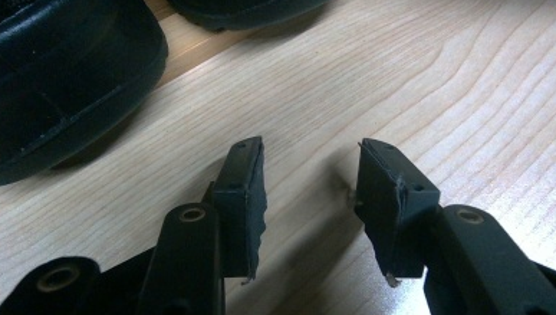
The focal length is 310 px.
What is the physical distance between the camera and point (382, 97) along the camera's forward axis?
12.6 centimetres

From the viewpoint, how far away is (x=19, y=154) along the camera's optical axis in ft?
0.27

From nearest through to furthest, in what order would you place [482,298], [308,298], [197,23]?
1. [482,298]
2. [308,298]
3. [197,23]

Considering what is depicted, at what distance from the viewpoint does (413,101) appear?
4.94 inches

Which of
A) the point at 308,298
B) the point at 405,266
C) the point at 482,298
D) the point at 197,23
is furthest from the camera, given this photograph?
the point at 197,23

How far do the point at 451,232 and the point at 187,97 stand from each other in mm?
103

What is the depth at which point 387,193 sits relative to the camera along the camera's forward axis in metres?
0.07

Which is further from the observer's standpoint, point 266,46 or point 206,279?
point 266,46

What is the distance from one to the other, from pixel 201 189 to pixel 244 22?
0.202 feet

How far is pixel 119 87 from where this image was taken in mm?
90

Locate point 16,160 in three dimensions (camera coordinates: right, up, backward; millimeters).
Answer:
(-69, -1, -82)

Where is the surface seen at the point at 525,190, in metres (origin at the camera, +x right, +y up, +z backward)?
(0.089, -0.012, -0.110)

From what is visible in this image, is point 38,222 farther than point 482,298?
Yes

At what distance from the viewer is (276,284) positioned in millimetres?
100

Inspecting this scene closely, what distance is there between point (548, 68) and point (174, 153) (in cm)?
15.8

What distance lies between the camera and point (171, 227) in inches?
2.61

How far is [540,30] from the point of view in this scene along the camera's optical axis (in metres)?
0.14

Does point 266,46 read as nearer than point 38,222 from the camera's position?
No

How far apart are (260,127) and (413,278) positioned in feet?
0.24

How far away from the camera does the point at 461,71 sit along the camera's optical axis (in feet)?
0.43

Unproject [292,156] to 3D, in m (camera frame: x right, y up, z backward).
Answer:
(0.005, 0.001, -0.117)

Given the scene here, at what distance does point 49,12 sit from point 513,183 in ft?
0.49
